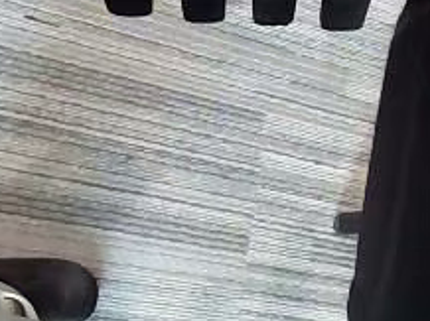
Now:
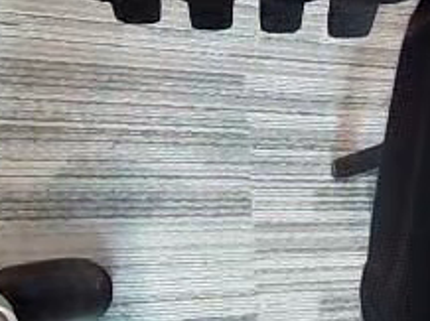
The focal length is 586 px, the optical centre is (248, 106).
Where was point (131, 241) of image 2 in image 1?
[124, 257]
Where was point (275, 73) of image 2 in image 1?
[296, 118]
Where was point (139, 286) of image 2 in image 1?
[123, 303]
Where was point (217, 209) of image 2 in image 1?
[215, 241]
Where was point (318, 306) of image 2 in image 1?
out of view
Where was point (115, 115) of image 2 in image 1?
[134, 130]
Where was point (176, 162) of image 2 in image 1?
[183, 187]
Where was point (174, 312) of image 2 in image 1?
out of view
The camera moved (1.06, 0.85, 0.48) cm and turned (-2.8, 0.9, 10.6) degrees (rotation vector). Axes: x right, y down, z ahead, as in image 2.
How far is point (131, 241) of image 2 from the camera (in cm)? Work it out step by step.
In image 1: (124, 257)
Lens distortion: small
With the camera's turn undone = (124, 257) rotated by (2.8, -0.9, -10.6) degrees = (143, 248)
Parallax in x = 143 - 131 = 12 px
Pixels from centre = 143 - 248 = -105 px
Depth = (focal length · move right - pixels from centre · move ahead) / parallax = (586 · 1.06 - (-105) · 0.48) / 12 = (621.16 - (-50.4)) / 12 = 671.56 / 12 = 56.0 cm
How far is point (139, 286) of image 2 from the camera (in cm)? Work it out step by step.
In image 1: (123, 303)
Lens distortion: small
With the camera's turn undone = (123, 303) rotated by (2.8, -0.9, -10.6) degrees = (151, 292)
Parallax in x = 151 - 139 = 12 px
Pixels from centre = 151 - 248 = -97 px
Depth = (focal length · move right - pixels from centre · move ahead) / parallax = (586 · 1.06 - (-97) · 0.48) / 12 = (621.16 - (-46.56)) / 12 = 667.72 / 12 = 55.6 cm
